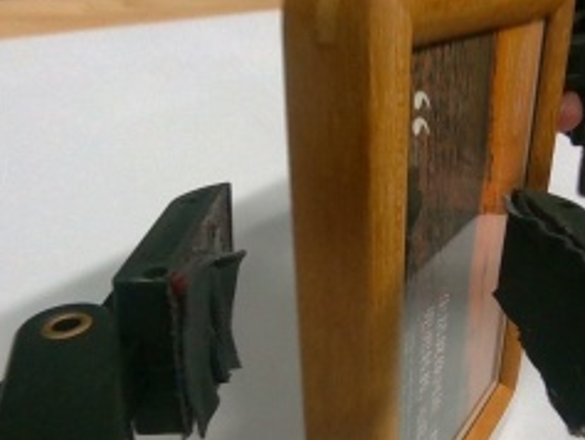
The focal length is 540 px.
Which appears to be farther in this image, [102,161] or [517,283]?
[102,161]

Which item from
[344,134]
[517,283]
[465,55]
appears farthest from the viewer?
[465,55]

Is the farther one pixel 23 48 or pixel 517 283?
pixel 23 48

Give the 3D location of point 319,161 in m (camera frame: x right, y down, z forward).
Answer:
(0.004, -0.008, 0.072)

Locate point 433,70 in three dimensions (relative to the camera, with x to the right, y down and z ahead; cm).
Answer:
(2.7, -2.9, 10.2)

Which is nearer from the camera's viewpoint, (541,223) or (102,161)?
(541,223)

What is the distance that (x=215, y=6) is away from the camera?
51.3cm

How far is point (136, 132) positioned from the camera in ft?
0.991

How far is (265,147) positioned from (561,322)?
26.4 cm

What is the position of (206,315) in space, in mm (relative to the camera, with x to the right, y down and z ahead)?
(-13, 14, 81)

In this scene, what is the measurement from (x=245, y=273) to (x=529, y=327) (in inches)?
6.81

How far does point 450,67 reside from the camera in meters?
0.108

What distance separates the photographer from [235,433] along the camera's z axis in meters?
0.194

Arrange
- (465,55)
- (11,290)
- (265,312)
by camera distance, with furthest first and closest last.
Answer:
(265,312) > (11,290) > (465,55)

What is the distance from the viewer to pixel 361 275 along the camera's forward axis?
7.5cm

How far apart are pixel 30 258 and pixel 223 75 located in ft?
0.670

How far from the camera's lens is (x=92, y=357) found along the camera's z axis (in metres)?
0.062

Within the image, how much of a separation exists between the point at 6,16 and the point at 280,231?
26.8 cm

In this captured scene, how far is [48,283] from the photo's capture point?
0.708 ft

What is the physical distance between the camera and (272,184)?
0.307m

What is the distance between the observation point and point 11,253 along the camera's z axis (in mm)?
221

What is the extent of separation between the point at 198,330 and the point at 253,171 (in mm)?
235

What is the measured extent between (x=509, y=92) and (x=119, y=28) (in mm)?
324
